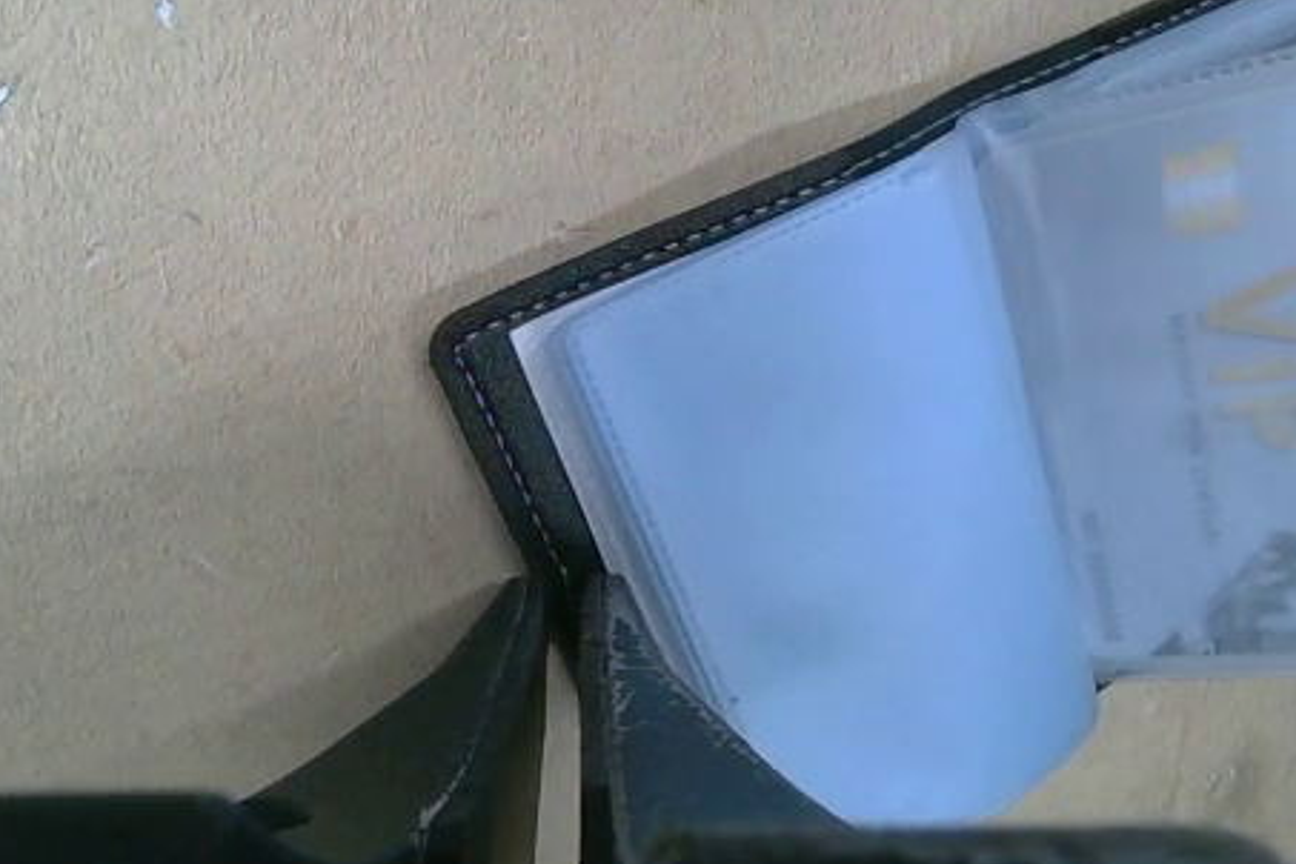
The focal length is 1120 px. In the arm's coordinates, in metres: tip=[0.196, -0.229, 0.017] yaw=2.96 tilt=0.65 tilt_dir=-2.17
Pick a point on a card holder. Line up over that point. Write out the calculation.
Card holder: at (779, 353)
Where the gripper would land: (555, 585)
Error right in the image: about 0.025 m
Error up in the image: about 0.034 m
Image right, in the arm's axes = (cos(yaw), sin(yaw)) = (cos(2.96), sin(2.96)) = (-0.984, 0.181)
Image up, in the arm's axes = (-sin(yaw), cos(yaw)) = (-0.181, -0.984)
Move = error right * image right + error up * image up = 0.025 * (-0.984, 0.181) + 0.034 * (-0.181, -0.984) = (-0.031, -0.029) m
Goal = tip + move = (0.196, -0.229) + (-0.031, -0.029) = (0.165, -0.258) m
Length of the move = sqrt((-0.031)^2 + (-0.029)^2) = 0.042 m
Lined up before the move (within 0.02 m)? 0.042 >= 0.02, so no
